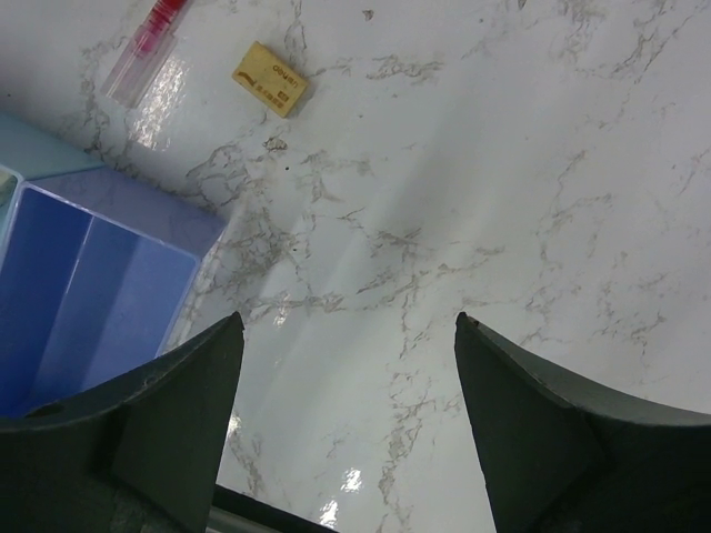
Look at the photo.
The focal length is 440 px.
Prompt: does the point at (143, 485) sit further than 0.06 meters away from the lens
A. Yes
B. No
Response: A

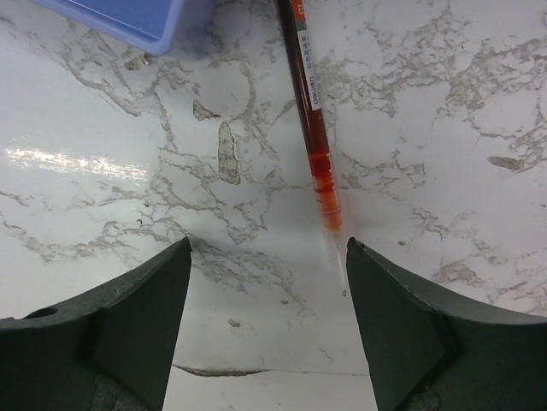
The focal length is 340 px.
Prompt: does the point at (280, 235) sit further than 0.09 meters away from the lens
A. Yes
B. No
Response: A

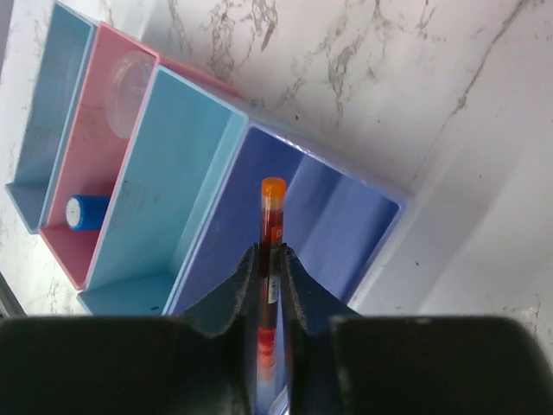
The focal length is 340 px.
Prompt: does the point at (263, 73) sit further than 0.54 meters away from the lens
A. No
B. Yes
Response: A

